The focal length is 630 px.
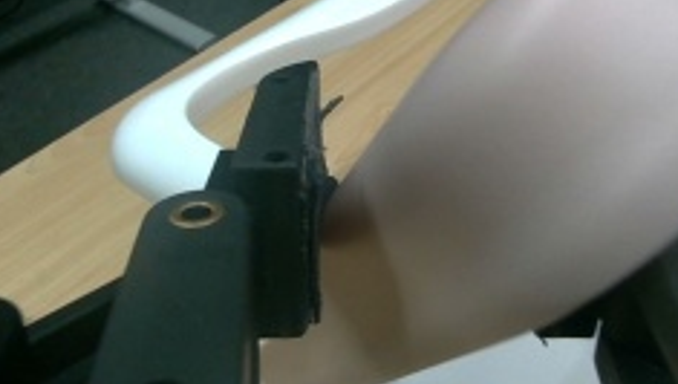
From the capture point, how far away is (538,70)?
64 millimetres

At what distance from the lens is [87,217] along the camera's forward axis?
420mm

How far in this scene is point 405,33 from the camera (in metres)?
0.537

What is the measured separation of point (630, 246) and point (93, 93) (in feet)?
5.526

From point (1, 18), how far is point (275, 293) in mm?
2137

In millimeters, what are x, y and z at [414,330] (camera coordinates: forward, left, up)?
(86, -10, -19)

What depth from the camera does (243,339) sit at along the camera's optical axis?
0.060m

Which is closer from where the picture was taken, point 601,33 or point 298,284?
point 601,33

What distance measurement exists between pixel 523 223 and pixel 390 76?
43.8cm

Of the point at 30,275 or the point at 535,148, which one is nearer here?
the point at 535,148

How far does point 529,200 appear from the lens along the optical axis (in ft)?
0.224

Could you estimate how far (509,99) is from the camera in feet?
0.218

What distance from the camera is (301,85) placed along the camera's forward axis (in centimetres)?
10.4

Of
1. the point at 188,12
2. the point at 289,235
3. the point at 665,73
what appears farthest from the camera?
the point at 188,12

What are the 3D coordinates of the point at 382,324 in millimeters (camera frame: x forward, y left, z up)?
(90, -6, -19)

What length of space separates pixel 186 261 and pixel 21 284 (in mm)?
364

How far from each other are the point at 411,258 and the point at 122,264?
34.2cm

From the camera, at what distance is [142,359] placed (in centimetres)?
5.8

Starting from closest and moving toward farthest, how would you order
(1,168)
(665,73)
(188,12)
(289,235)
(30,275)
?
(665,73)
(289,235)
(30,275)
(1,168)
(188,12)

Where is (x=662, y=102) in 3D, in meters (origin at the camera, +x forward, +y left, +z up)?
(0.062, -0.033, 0.009)

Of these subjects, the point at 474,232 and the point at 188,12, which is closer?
the point at 474,232

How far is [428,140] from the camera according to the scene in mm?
73

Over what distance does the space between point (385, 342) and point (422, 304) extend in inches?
0.46
